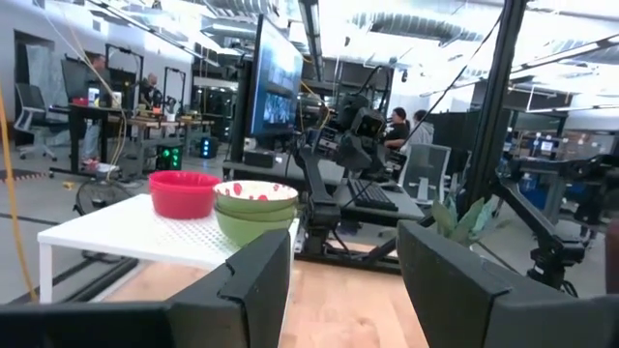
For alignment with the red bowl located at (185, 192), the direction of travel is left.
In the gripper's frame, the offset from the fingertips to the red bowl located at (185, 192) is 214 mm to the left, 138 mm down and 363 mm forward.
